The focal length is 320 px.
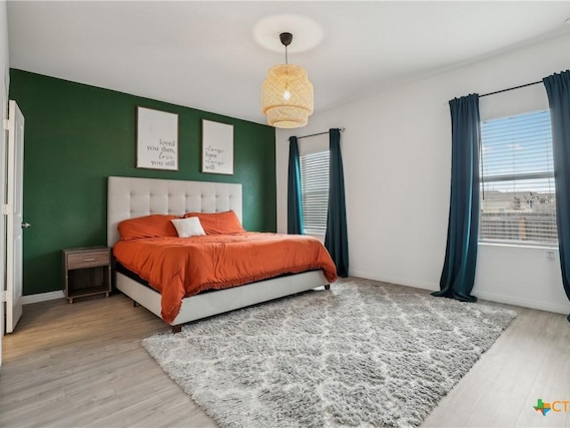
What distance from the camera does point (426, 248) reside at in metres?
3.81

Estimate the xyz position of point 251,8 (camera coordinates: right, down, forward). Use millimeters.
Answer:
(-245, -1545, 2451)

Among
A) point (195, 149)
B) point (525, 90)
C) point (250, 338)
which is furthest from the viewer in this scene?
point (195, 149)

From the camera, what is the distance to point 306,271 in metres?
3.65

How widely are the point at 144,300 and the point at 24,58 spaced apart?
2645 millimetres

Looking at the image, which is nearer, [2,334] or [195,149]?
[2,334]

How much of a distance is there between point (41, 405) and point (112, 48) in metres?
2.89

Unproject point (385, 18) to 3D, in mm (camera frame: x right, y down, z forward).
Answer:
(805, -1564, 2562)

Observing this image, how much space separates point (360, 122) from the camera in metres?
4.49

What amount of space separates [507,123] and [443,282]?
69.9 inches

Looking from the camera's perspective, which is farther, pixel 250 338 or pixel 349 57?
pixel 349 57

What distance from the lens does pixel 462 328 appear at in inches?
100

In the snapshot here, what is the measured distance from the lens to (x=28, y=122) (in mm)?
3606

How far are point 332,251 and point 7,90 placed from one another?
4020mm

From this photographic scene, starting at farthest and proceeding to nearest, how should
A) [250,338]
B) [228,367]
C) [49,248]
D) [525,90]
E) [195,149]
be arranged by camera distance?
[195,149]
[49,248]
[525,90]
[250,338]
[228,367]

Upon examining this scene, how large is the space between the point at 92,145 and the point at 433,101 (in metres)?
4.11

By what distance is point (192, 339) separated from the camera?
249 centimetres

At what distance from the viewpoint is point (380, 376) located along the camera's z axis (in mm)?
1864

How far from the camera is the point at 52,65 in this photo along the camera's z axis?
345 centimetres

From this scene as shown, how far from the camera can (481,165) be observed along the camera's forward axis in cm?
338

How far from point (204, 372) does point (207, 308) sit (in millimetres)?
883

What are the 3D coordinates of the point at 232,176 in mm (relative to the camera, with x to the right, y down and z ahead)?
(-847, -607, 5358)

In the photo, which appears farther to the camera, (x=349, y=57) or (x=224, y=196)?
(x=224, y=196)
